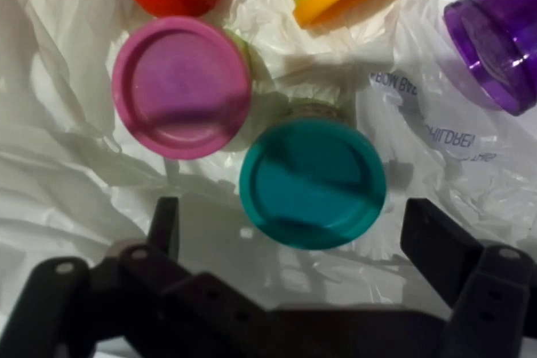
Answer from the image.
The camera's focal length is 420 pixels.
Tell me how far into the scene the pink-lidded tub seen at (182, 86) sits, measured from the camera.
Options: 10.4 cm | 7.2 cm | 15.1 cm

15.1 cm

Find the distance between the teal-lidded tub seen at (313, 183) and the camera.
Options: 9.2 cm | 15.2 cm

15.2 cm

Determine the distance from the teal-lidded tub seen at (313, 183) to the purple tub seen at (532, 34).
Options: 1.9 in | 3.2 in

3.2 in

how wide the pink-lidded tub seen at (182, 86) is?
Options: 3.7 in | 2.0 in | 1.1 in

2.0 in

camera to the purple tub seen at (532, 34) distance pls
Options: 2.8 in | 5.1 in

5.1 in

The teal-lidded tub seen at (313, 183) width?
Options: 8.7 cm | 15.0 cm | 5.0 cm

5.0 cm

